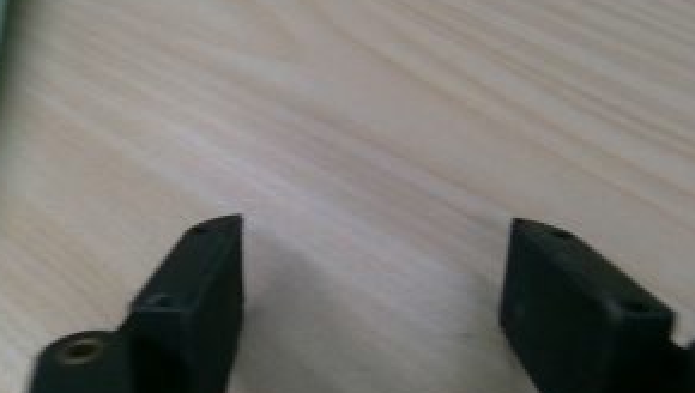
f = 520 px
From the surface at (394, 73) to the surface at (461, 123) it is 0.023 m.
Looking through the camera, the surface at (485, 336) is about 0.108 m away.
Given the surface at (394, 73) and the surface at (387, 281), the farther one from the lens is the surface at (394, 73).
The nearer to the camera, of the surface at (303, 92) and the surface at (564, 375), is the surface at (564, 375).
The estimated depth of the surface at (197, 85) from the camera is 0.137 m.
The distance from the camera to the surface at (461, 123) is 0.134 m.
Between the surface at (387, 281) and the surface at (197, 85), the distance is 0.072 m.
